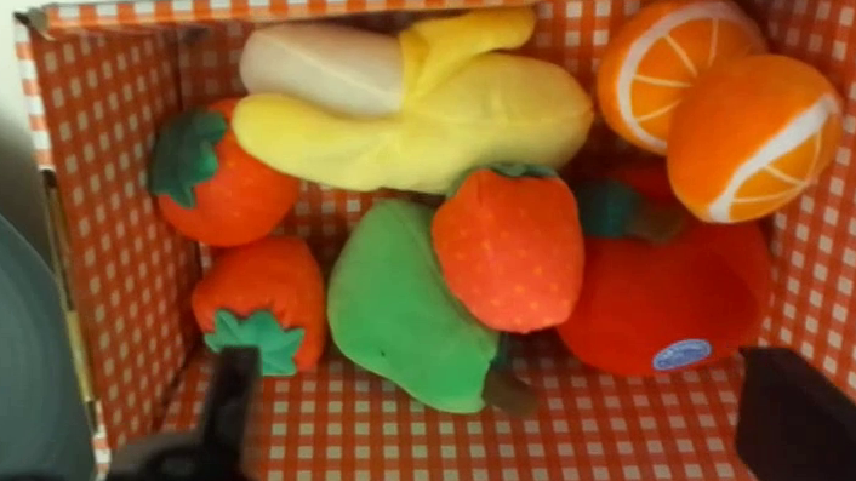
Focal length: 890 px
Prompt: Suppose the image is mirrored so that its top and bottom trade places. Is the plain red apple-like toy then on the right or left side?
Response: right

Prompt: When the plain red apple-like toy and the red strawberry at (509, 250) are slid together sideways, which edge of the plain red apple-like toy makes contact, left or right?
Response: left

